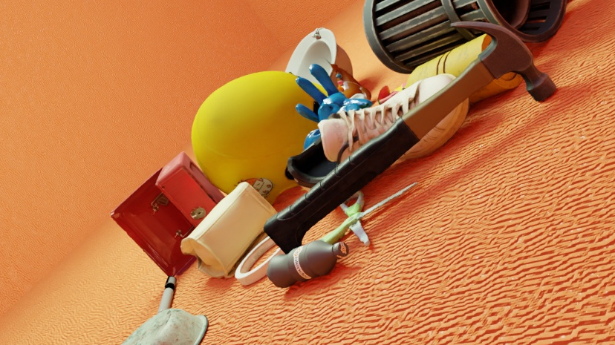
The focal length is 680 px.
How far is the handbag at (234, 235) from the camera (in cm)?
96.7
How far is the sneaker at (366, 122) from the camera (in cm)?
79.3
